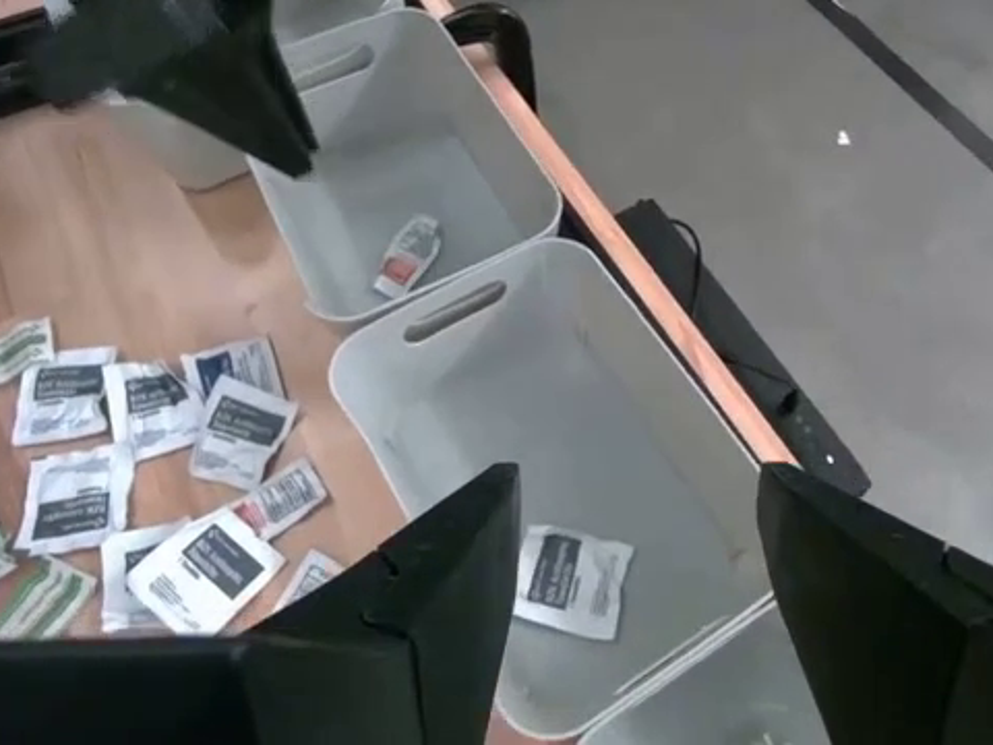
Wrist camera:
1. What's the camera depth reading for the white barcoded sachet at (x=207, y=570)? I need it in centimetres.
33.2
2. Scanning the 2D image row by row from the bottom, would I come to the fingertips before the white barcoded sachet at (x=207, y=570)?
no
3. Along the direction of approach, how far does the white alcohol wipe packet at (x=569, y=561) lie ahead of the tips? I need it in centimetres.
18.6
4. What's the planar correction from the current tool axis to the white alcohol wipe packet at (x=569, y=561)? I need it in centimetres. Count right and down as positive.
[-2.0, 15.1]
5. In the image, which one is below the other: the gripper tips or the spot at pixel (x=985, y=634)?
the spot at pixel (x=985, y=634)
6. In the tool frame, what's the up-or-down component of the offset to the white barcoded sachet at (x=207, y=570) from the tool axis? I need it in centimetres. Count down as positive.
15.3
